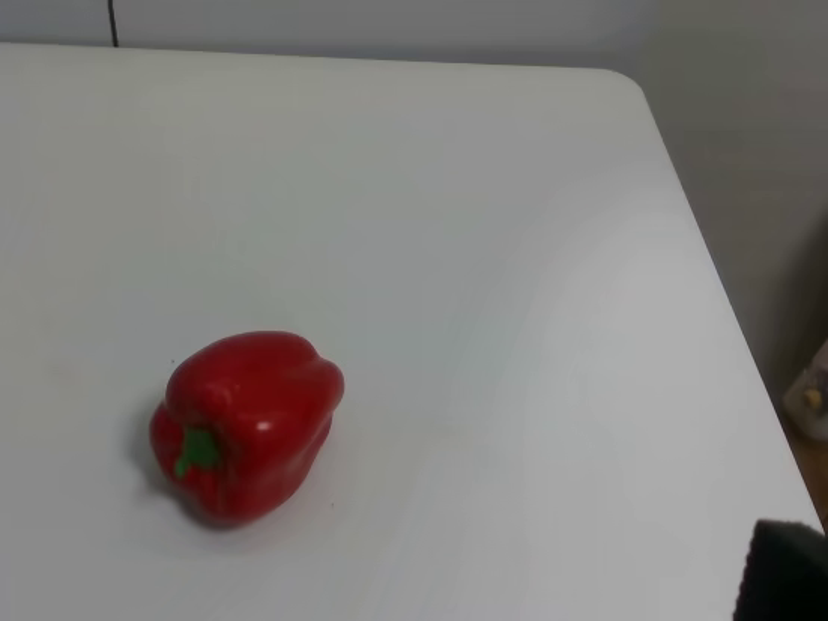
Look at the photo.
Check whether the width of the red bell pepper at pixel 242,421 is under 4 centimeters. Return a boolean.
false

